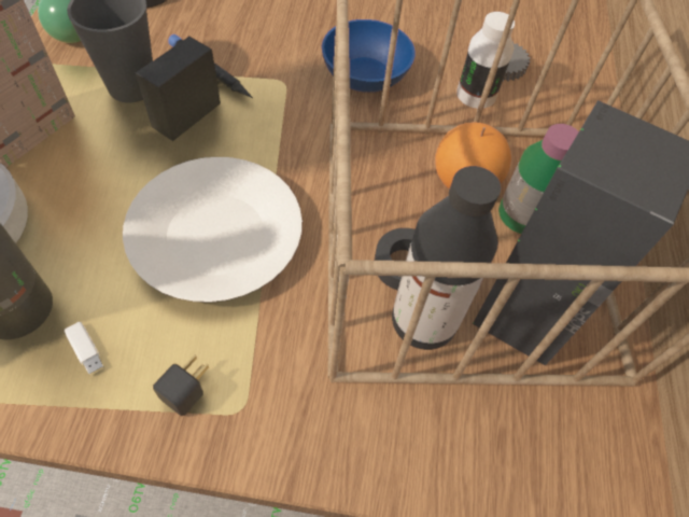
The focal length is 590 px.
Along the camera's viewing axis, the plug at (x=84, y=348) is 48.2 cm out.
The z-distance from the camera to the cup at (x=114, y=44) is 56.9 cm.
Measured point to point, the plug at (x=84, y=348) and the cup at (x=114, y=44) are 29.1 cm apart.
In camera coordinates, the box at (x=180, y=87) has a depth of 57.9 cm.
